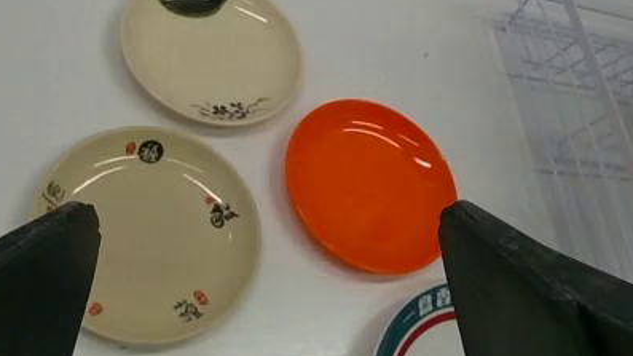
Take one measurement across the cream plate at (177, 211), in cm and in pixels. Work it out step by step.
True size ≈ 14.7 cm
Edges: (113, 132), (198, 333)
Size in the image = √((198 − 113)² + (333 − 132)²) = 218 px
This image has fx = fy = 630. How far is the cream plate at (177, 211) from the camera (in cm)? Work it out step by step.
Depth = focal length × true size ÷ size in the image = 630 × 14.7 ÷ 218 = 42.5 cm
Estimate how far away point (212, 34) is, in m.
0.514
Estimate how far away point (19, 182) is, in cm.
40.2
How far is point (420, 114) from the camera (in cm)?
56.4
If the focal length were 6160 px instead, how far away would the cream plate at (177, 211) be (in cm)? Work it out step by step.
Depth = focal length × true size ÷ size in the image = 6160 × 14.7 ÷ 218 = 415.4 cm
